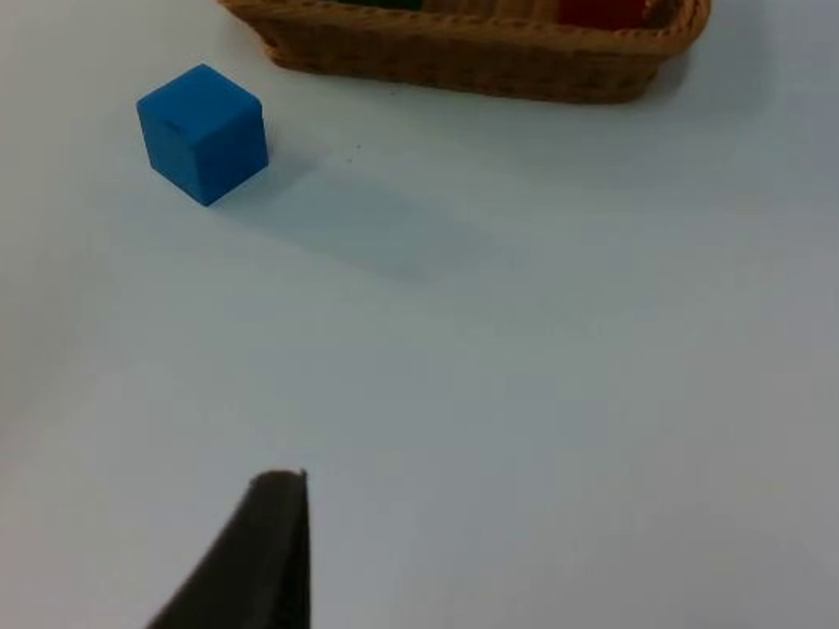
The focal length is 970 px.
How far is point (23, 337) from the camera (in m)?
0.491
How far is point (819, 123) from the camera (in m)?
0.585
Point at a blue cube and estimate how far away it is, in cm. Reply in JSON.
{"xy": [200, 122], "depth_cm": 52.3}
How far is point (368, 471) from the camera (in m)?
0.437
